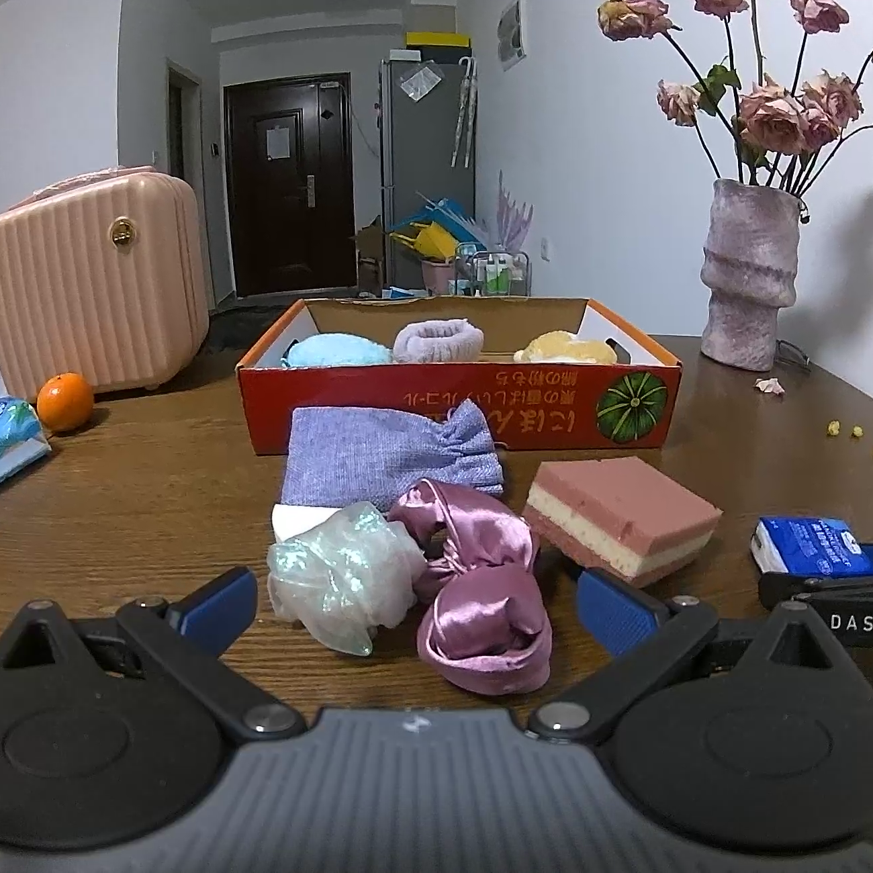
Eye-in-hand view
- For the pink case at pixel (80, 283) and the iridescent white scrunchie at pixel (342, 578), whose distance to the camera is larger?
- That would be the pink case.
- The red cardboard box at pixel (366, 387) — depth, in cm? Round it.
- It's roughly 34 cm from the lens.
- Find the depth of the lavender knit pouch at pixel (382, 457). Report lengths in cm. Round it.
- Its depth is about 29 cm.
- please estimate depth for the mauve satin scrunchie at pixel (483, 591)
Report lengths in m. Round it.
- 0.18 m from the camera.
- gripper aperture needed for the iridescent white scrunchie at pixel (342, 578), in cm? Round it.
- About 6 cm across.
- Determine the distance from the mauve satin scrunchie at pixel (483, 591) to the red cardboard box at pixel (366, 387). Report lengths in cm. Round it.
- Around 20 cm, point to point.
